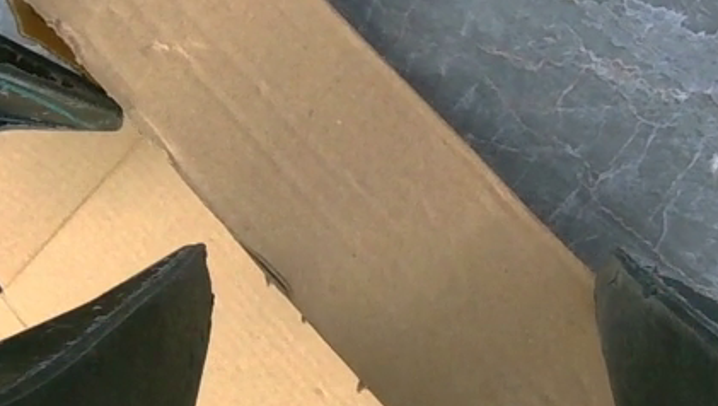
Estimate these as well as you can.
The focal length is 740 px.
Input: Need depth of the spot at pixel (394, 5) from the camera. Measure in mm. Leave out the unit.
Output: 247
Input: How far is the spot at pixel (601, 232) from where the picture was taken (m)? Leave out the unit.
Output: 0.232
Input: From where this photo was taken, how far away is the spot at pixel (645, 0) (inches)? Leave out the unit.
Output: 9.0
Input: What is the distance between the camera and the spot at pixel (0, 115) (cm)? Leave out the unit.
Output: 19.9
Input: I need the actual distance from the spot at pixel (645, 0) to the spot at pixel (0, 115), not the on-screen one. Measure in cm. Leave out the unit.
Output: 19.2
